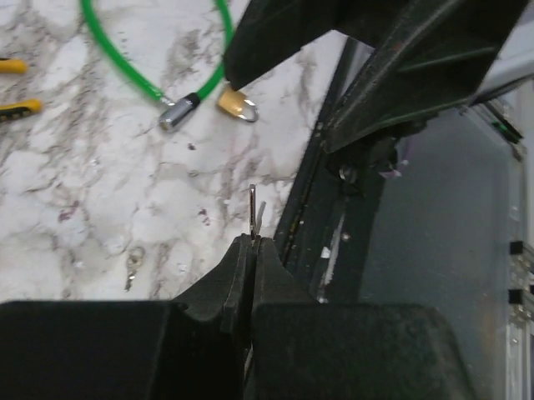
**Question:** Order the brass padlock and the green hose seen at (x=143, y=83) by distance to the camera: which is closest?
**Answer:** the green hose

